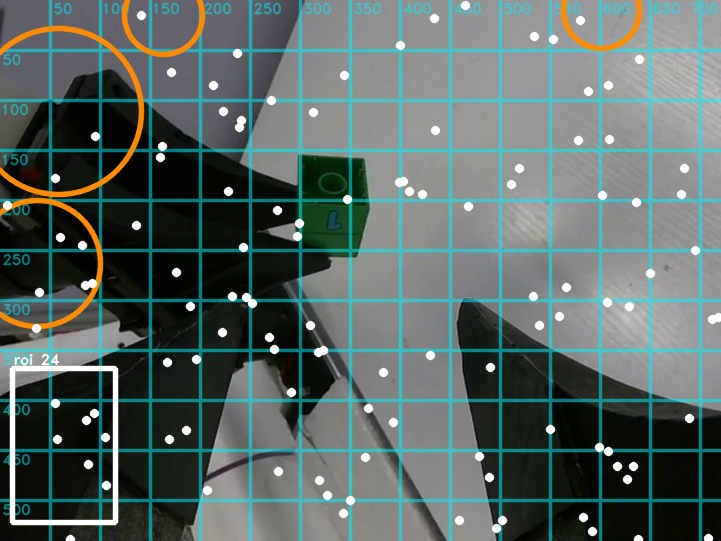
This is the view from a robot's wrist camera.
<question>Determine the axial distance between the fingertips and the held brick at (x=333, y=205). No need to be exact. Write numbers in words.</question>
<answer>seven centimetres</answer>
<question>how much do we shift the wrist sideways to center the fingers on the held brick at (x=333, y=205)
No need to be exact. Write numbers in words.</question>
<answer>one centimetre to the left</answer>
